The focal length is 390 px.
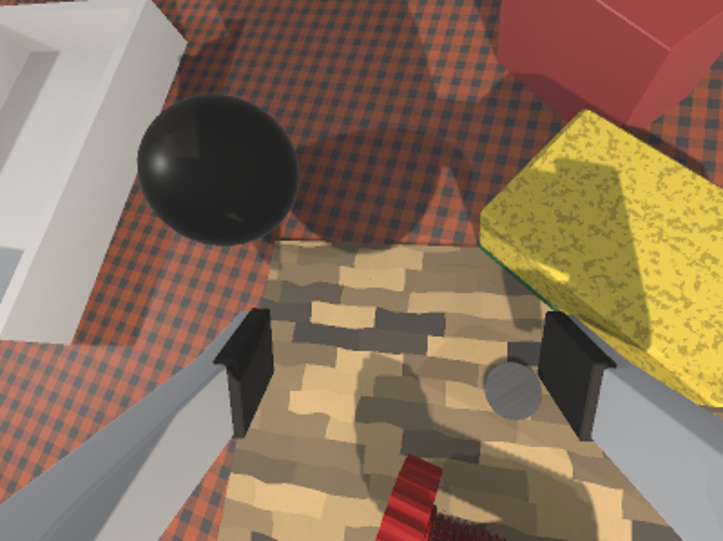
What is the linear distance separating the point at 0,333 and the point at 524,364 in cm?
23.1

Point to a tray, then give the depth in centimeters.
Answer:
(17,154), 26.9 centimeters

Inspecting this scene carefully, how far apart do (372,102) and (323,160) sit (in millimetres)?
42

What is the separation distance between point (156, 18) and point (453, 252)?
0.747 feet

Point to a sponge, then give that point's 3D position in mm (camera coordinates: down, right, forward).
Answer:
(655, 257), at (-4, 93, 118)

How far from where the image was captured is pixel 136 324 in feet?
0.699

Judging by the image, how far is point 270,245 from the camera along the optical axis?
0.669 feet

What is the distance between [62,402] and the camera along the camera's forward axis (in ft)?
0.699

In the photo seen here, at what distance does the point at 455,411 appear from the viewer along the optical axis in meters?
0.160

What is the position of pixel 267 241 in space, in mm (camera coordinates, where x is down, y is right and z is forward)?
(-16, -48, 205)

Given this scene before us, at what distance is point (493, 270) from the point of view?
16.9 cm

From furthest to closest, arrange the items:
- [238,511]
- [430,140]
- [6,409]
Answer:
[6,409], [430,140], [238,511]

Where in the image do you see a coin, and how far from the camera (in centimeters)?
(513, 391), 15.4 centimeters

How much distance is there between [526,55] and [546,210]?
0.090 meters

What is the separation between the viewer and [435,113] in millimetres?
198

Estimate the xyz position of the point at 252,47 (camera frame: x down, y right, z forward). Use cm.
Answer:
(-14.2, -6.8, 24.3)

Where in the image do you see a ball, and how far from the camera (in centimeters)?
(218, 169), 14.7 centimeters

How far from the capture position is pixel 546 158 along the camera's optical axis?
135 millimetres

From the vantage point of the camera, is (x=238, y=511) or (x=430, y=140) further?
(x=430, y=140)

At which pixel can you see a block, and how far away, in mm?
[624,4], 118 mm

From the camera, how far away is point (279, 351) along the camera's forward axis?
0.187 meters
